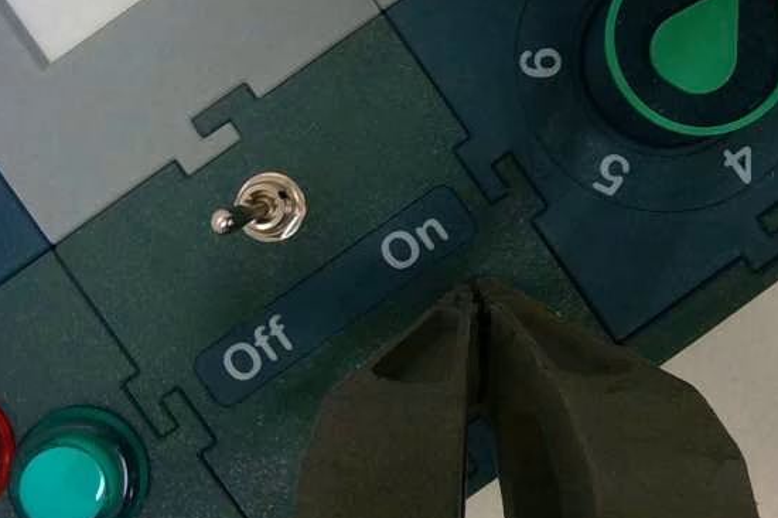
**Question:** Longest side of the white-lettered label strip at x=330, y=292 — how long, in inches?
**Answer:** Somewhere around 3.0 inches.

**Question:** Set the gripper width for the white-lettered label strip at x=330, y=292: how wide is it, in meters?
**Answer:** I'd estimate 0.015 meters.

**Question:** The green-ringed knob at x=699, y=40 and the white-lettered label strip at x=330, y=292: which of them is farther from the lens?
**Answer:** The white-lettered label strip is further.

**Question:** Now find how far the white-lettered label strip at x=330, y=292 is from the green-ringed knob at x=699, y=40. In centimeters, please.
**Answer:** Somewhere around 10.1 centimeters.

